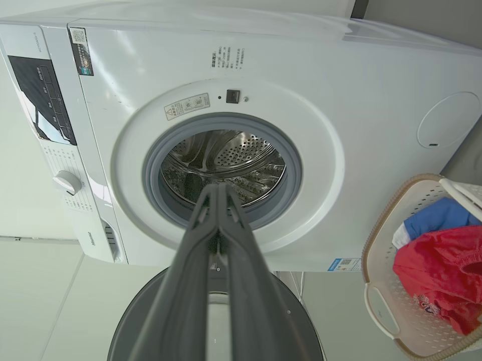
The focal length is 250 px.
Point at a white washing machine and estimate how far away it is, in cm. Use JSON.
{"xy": [304, 107], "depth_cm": 42.6}
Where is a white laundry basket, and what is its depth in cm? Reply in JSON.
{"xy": [425, 336], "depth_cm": 43.9}
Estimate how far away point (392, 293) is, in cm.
52.1
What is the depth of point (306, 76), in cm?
37.9
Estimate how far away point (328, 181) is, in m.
0.527
